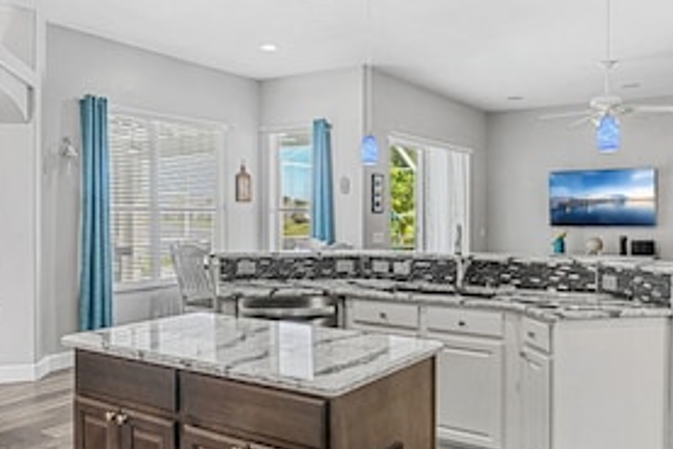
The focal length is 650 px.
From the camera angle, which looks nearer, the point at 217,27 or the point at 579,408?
the point at 579,408

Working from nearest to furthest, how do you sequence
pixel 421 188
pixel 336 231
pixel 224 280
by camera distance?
1. pixel 224 280
2. pixel 336 231
3. pixel 421 188

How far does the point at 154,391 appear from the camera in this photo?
7.52 feet

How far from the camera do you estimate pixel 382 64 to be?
674 cm

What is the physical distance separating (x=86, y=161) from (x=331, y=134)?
8.19 feet

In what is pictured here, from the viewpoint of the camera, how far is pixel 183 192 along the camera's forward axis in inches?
264

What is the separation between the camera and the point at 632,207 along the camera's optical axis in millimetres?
8472

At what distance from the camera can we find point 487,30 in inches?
218

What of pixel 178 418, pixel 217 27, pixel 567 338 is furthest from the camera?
pixel 217 27

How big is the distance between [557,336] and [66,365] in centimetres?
424

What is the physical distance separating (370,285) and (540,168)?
5.88 meters

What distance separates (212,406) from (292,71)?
544 cm

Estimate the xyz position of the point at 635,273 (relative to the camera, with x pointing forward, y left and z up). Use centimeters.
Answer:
(324, -154, -25)

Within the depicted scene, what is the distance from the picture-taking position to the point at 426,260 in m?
4.22

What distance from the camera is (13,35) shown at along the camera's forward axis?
5116 mm

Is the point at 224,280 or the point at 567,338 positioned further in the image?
the point at 224,280

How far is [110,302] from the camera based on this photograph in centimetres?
572

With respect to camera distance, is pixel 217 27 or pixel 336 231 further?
pixel 336 231

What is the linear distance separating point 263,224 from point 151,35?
2493 mm

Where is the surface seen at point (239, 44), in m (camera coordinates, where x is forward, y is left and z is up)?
(6.04, 0.87, 1.65)

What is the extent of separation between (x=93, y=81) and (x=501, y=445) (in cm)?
455

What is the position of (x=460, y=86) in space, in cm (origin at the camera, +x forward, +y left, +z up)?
(779, -153, 168)

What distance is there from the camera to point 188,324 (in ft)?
9.06
